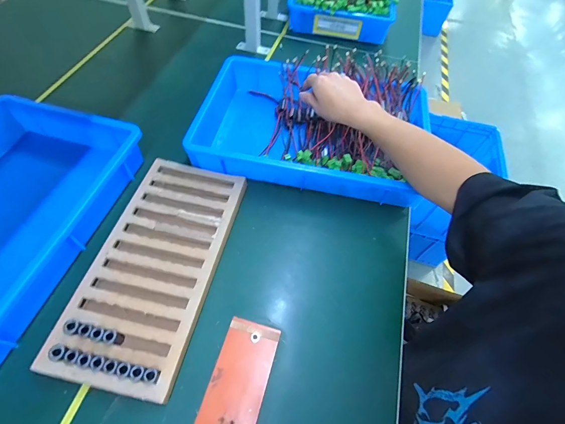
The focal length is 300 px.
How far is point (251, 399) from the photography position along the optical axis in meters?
0.385

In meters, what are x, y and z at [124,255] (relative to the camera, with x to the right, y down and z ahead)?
(-0.240, 0.067, 0.461)

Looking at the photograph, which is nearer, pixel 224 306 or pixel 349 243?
pixel 224 306

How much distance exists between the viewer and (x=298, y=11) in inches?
30.74

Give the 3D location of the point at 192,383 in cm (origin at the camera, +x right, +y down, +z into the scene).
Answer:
(-11.9, 22.5, 39.9)

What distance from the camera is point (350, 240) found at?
1.738ft

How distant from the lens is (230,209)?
1.707 ft

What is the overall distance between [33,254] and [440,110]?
1335 millimetres

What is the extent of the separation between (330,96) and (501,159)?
0.829 m

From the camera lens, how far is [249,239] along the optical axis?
511 millimetres

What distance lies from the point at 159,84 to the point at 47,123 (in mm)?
268

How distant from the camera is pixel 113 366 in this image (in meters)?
0.376

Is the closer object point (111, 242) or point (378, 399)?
point (378, 399)

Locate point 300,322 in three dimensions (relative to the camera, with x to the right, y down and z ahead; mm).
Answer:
(26, 163, 449)

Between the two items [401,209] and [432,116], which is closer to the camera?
[401,209]

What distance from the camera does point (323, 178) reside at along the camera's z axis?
520 millimetres

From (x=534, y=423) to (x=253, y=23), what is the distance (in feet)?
2.726

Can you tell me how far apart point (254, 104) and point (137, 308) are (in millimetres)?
497

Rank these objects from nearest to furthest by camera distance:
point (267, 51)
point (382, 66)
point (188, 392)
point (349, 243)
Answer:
point (188, 392) → point (349, 243) → point (382, 66) → point (267, 51)

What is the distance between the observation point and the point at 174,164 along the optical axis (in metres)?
0.562

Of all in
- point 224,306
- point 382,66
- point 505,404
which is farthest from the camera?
point 382,66

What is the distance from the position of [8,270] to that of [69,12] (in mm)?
834

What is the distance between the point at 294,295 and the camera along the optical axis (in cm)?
47.4
